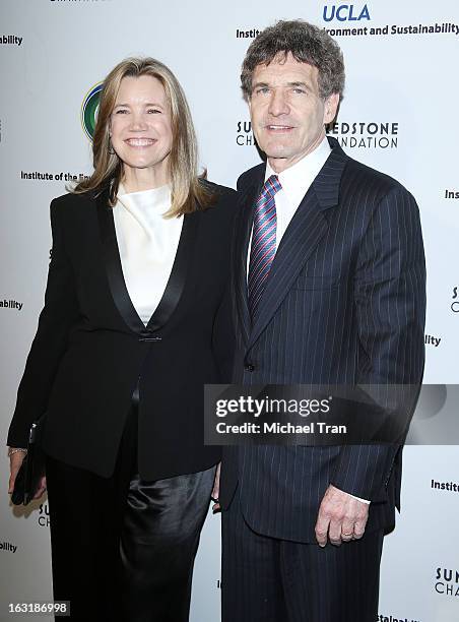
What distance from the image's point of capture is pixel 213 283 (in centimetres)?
210

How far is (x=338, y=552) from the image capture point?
6.39 feet

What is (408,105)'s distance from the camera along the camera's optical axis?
2.29 m

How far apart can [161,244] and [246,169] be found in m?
0.61

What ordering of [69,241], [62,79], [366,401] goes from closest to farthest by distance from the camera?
[366,401], [69,241], [62,79]

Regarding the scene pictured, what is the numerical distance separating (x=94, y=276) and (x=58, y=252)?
0.58 feet

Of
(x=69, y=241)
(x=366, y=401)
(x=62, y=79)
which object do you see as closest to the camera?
(x=366, y=401)

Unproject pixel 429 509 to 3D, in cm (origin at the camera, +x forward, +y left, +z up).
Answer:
(247, -65, -65)

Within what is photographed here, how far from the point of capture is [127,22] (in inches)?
104

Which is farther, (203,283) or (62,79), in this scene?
(62,79)

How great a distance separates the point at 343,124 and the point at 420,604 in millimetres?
1603

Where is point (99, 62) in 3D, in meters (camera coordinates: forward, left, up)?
(2.71, 0.47, 0.89)

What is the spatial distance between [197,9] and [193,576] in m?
2.05

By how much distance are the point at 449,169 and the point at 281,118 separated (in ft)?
2.08

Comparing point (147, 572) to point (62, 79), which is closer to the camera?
point (147, 572)

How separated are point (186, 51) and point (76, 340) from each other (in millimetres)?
1091

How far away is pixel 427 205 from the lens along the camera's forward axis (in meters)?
2.32

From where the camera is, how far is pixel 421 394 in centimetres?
242

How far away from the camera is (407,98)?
2291 millimetres

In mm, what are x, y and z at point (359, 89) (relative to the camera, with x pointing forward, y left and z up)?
(2354, -405, 686)

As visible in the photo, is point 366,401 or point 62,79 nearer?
point 366,401

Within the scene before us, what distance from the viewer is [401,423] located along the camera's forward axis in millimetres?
1811

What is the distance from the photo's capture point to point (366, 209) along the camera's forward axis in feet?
5.89
